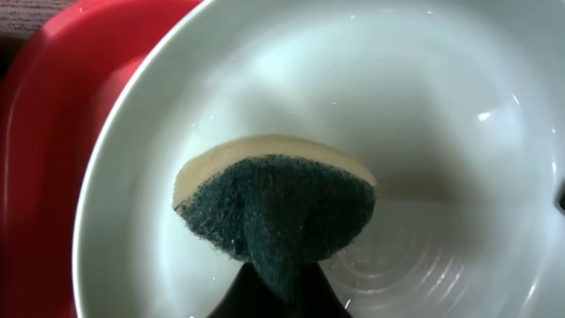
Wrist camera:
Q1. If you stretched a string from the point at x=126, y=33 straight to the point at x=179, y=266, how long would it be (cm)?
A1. 7.5 cm

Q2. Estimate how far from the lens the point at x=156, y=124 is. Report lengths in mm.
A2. 85 mm

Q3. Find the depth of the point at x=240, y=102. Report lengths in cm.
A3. 9.2 cm

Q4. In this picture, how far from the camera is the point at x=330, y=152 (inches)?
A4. 4.0 in

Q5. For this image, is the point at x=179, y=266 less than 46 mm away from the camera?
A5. No

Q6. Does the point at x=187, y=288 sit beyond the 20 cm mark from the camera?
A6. No

